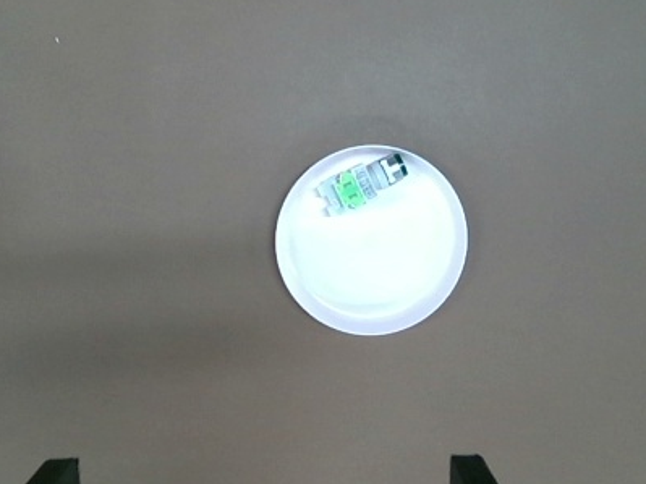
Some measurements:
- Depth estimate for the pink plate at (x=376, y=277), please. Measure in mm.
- Around 624mm.
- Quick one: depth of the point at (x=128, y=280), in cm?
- Roughly 61.8cm.
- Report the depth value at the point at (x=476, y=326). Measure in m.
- I'd say 0.639m.
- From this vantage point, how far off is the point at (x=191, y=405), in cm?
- Its depth is about 63.8cm.
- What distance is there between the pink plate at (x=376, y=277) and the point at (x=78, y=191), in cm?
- It's about 30.4cm.
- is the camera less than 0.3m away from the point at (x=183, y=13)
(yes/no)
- no
